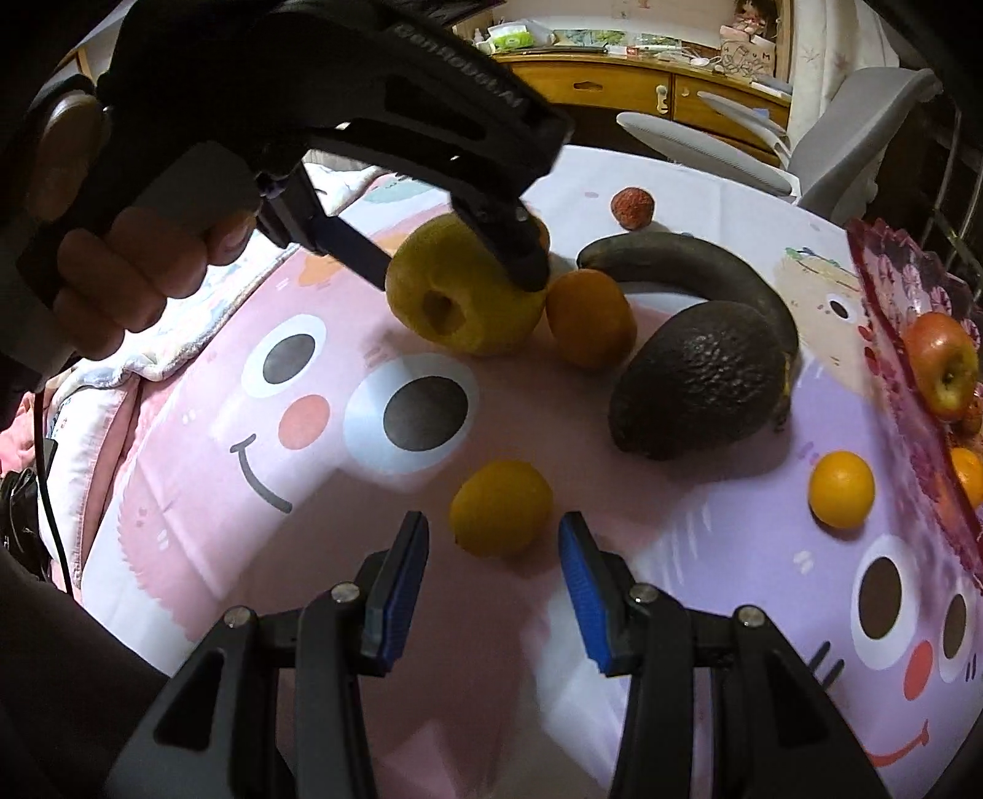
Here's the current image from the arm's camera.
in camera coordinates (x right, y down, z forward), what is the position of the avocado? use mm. (67, -14, 110)
